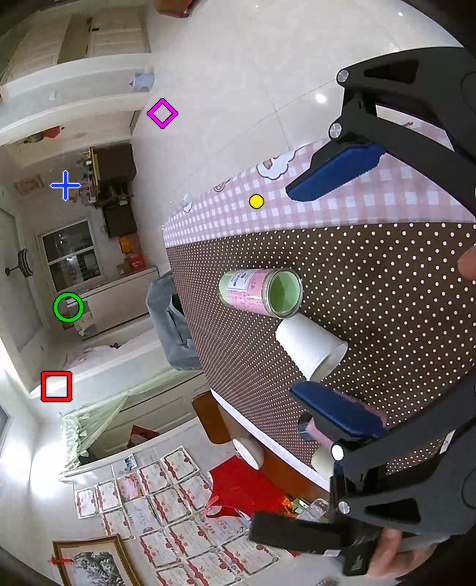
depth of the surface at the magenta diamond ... 1.85 m.
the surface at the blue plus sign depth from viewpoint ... 3.49 m.
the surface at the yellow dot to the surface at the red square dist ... 2.72 m.
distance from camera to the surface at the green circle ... 3.09 m.
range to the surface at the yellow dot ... 0.32 m.
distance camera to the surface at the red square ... 1.82 m.
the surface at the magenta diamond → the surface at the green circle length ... 3.19 m.
